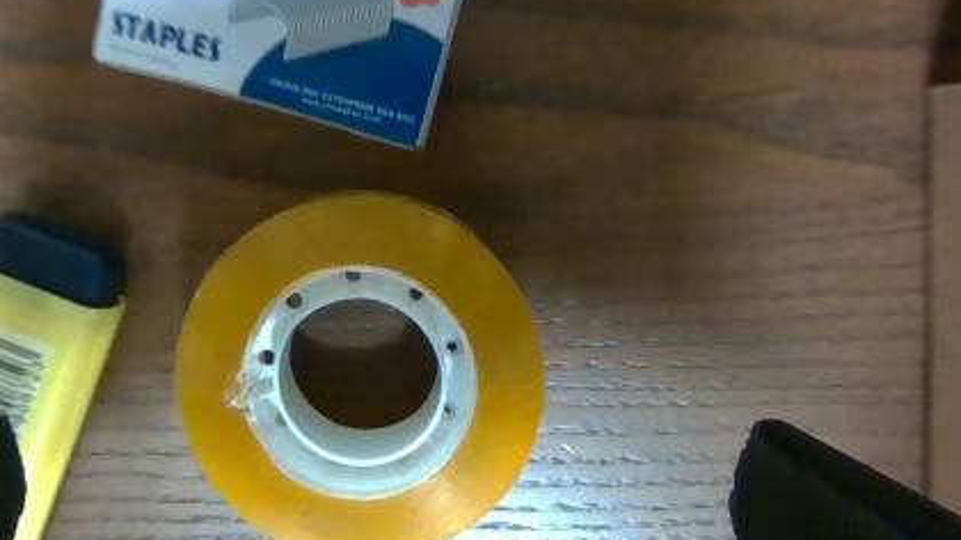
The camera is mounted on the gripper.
gripper tip distance to the yellow roll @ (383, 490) (meters): 0.019
the barcode label along-axis offset from the jaw tips (meters): 0.021
the barcode label offset from gripper (L/R) (meters; use signs: + is right): -0.056
